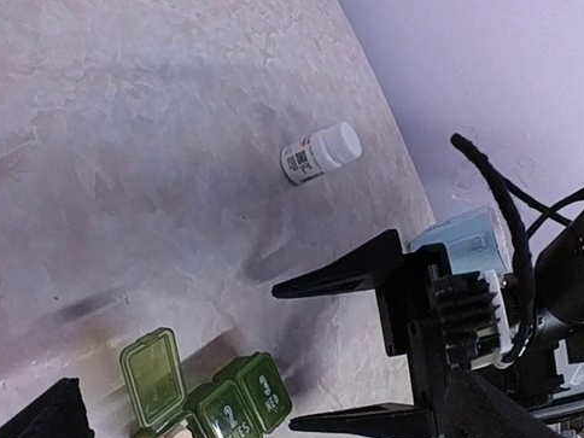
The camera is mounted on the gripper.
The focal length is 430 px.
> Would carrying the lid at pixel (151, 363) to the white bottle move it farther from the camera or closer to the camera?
farther
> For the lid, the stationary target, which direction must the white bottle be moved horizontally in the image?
left
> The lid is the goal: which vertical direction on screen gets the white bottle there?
down
